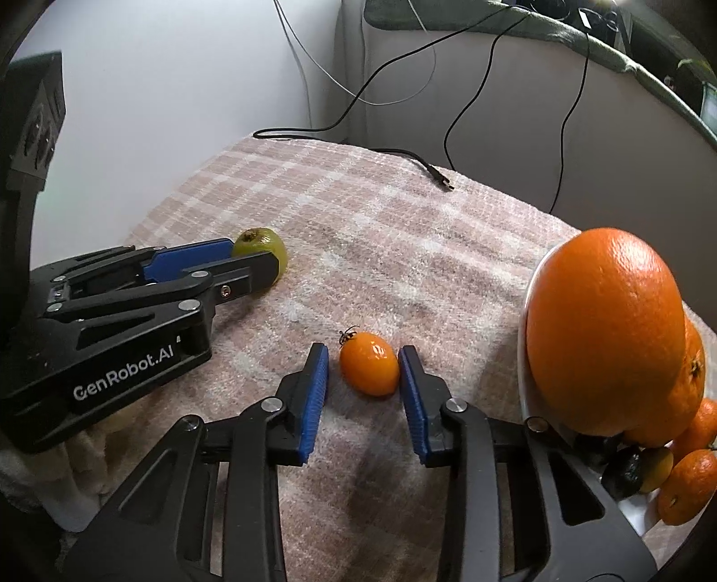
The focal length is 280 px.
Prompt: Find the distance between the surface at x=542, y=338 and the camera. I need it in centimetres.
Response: 7.4 cm

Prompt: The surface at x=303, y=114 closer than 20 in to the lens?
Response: Yes

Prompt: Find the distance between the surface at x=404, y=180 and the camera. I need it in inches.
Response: 8.2 in

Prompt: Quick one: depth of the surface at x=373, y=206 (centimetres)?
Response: 19.0 cm

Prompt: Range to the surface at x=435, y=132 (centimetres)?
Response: 42.1 cm

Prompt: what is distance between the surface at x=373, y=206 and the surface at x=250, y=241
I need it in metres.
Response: 0.092 m

